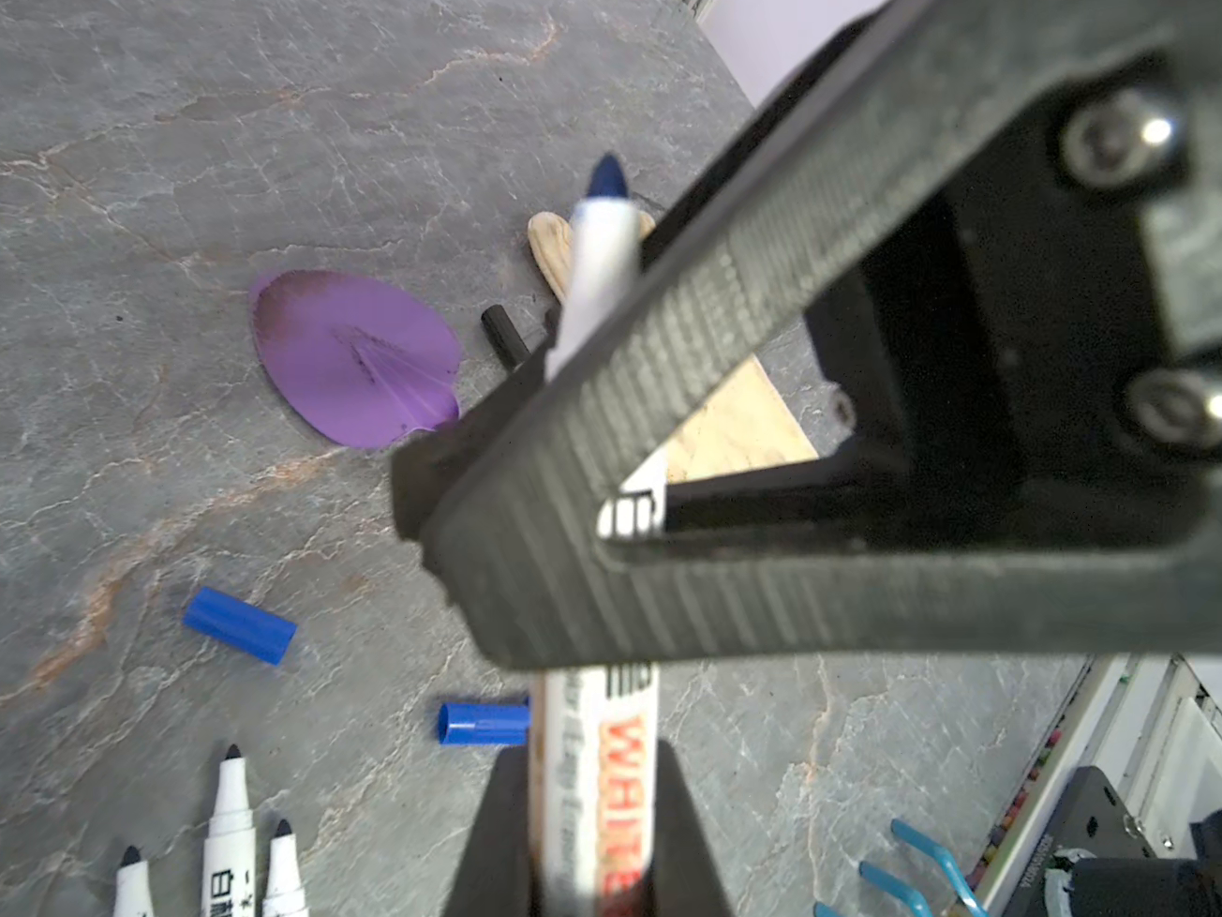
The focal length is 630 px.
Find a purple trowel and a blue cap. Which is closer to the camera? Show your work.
Purple trowel: pixel (361, 353), depth ≈ 26.5 cm
Blue cap: pixel (216, 615), depth ≈ 21.2 cm
Depths: 21.2 < 26.5
Closer to the camera: blue cap
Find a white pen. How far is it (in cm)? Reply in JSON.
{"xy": [286, 900], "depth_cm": 18.6}
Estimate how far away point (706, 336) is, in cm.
5.1
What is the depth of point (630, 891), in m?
0.07
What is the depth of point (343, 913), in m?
0.20
